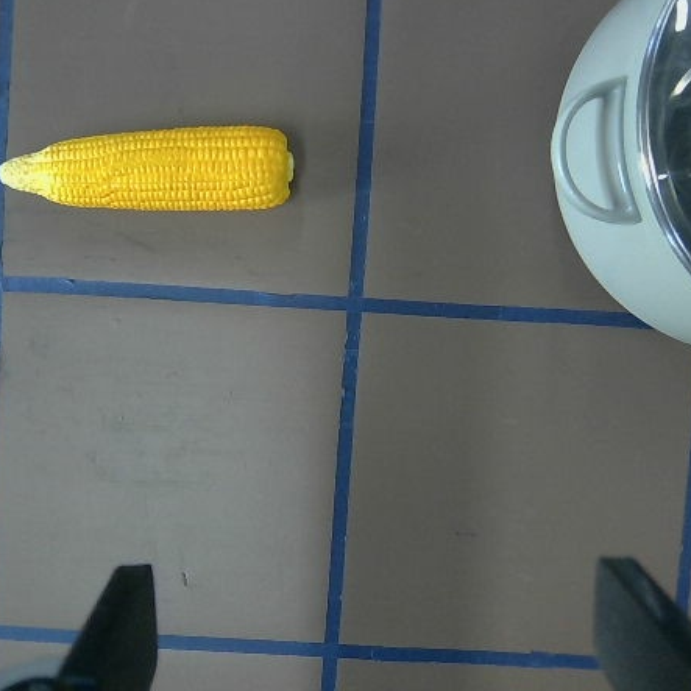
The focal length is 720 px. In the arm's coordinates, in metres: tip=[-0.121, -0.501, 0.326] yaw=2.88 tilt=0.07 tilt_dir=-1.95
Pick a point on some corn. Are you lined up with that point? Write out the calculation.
Corn: pixel (153, 170)
Where the gripper would land: (328, 387)
Offset right in the image ~ -0.105 m
Offset up in the image ~ 0.137 m
Image right, in the arm's axes = (cos(yaw), sin(yaw)) = (cos(2.88), sin(2.88)) = (-0.966, 0.259)
Image up, in the arm's axes = (-sin(yaw), cos(yaw)) = (-0.259, -0.966)
Move = offset right * image right + offset up * image up = -0.105 * (-0.966, 0.259) + 0.137 * (-0.259, -0.966) = (0.066, -0.160) m
New position = tip + move = (-0.121, -0.501) + (0.066, -0.160) = (-0.055, -0.661) m
Distance to move = sqrt(0.066**2 + (-0.160)**2) = 0.173 m
Lined up (within 0.02 m)? 0.173 >= 0.02, so no
